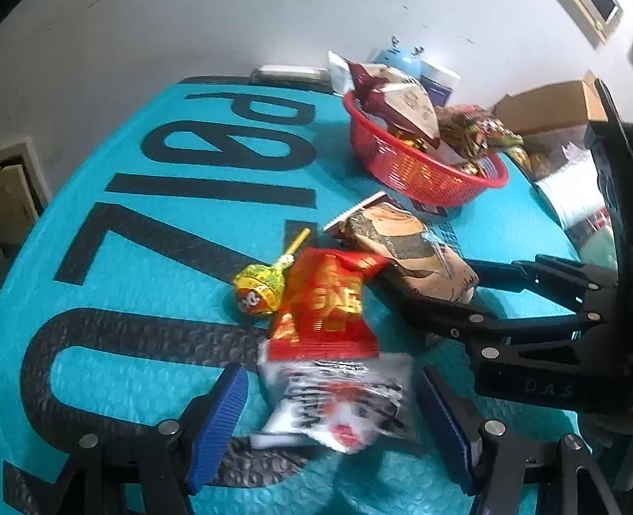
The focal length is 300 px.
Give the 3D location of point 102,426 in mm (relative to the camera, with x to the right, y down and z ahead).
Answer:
(-103, 75, 94)

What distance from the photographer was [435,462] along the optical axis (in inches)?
4.54

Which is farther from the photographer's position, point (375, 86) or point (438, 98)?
point (438, 98)

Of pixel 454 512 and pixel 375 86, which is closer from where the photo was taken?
pixel 454 512

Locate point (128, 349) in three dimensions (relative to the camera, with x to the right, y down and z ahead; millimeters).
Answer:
(-96, 44, 123)

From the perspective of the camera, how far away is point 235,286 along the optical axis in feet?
0.462

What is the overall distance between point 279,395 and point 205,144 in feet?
0.755

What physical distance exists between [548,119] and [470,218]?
1.144 feet

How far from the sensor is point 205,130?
0.879 feet

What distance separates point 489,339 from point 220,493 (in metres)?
0.137

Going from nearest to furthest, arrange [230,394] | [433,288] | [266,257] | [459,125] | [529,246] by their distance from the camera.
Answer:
[230,394]
[433,288]
[266,257]
[459,125]
[529,246]

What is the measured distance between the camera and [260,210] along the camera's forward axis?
0.207 meters

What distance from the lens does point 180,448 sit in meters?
0.063

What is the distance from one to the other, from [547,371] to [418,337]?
3.56 inches

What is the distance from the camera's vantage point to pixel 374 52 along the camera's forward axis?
1.405ft

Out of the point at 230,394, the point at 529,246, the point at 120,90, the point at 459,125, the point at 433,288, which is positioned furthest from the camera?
the point at 120,90

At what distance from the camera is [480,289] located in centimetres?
20.3

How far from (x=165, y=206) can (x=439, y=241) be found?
193 millimetres

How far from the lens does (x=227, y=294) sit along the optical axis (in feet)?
0.518

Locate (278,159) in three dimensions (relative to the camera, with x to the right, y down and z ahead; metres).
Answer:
(-0.034, -0.088, 0.254)

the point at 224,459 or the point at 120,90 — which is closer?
the point at 224,459

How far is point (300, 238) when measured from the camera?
0.192m

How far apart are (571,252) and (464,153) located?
21.6 centimetres
